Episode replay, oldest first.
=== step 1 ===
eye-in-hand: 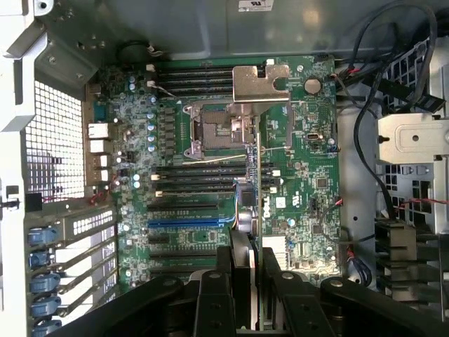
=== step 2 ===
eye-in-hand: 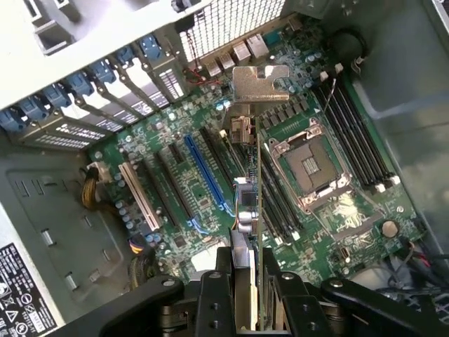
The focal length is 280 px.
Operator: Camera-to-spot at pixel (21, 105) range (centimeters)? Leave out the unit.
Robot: 20.4
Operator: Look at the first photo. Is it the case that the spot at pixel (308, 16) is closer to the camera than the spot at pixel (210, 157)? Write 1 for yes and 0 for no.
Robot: 1
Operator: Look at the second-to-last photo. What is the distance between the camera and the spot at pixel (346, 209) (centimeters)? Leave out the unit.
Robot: 35.6
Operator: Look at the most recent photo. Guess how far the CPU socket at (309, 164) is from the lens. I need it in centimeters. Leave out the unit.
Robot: 33.2
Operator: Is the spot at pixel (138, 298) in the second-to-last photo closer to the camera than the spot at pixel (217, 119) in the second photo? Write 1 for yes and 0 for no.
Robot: 1
